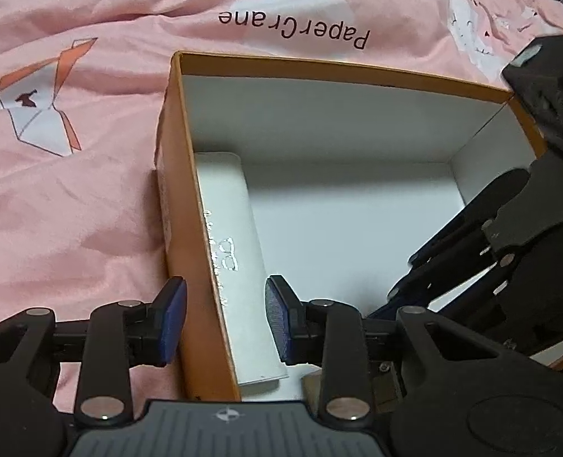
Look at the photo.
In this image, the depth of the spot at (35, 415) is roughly 2.1 inches.
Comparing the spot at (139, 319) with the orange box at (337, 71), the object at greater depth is the orange box at (337, 71).
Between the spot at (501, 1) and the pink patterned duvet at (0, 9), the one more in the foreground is the pink patterned duvet at (0, 9).
